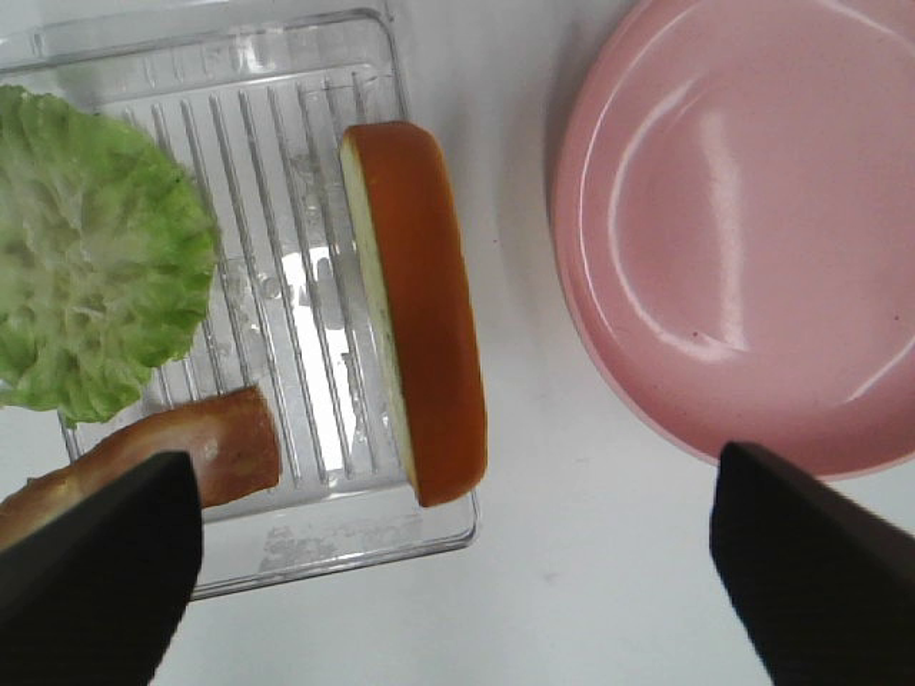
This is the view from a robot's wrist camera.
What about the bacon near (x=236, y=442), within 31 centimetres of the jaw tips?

Yes.

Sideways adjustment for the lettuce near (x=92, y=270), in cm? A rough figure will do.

13 centimetres to the left.

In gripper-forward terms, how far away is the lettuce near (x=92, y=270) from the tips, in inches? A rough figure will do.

About 6 inches.

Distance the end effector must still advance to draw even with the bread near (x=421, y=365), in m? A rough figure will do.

About 0.04 metres.

